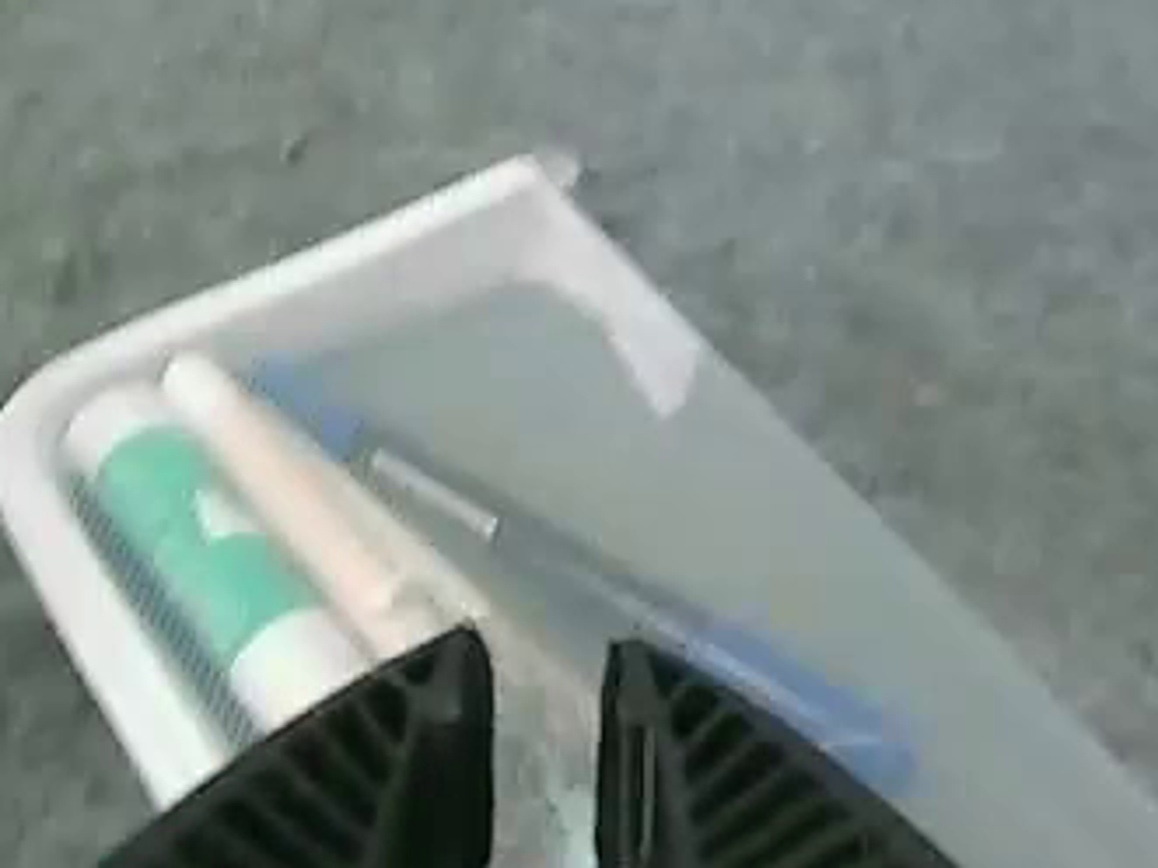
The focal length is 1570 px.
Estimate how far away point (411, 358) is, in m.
0.319
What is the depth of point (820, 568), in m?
0.290
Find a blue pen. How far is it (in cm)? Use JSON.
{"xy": [848, 726], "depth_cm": 26.7}
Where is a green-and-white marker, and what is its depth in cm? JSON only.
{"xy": [288, 656], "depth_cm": 23.8}
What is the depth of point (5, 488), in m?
0.276
